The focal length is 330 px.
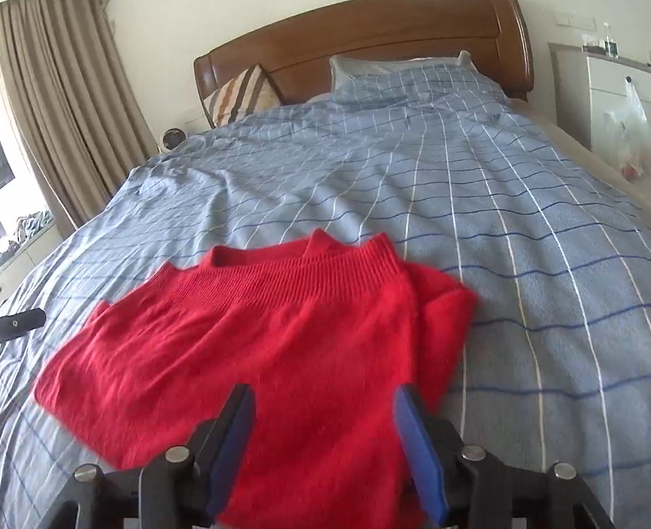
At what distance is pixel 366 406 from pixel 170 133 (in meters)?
2.252

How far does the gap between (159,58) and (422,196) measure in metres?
2.321

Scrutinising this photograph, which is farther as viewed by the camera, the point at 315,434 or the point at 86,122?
the point at 86,122

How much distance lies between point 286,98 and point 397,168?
136.3 centimetres

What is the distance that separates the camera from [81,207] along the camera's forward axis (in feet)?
5.435

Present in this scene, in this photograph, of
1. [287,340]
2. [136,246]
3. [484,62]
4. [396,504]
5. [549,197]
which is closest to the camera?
[396,504]

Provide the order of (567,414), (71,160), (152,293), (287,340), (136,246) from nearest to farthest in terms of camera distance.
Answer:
(567,414) → (287,340) → (152,293) → (136,246) → (71,160)

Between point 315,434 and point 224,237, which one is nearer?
point 315,434

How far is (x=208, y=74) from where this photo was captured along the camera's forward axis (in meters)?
1.628

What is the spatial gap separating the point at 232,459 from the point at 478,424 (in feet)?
0.434

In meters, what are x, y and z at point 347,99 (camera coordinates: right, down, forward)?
(0.087, -0.654, 1.162)

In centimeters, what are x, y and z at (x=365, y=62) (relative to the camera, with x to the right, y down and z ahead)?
(18.0, -93.7, 127.9)

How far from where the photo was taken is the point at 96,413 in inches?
7.14

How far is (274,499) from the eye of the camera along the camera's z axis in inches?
4.77

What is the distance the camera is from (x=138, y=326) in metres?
0.284

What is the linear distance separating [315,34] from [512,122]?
1215mm

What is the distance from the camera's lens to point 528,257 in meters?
0.229

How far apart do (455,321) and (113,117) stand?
261.2 centimetres

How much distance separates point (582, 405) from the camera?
131 mm

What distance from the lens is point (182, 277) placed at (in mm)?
345

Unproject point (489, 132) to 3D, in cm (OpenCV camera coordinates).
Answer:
(33.3, -28.2, 57.2)

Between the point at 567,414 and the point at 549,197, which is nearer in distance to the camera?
the point at 567,414

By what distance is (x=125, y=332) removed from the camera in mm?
275
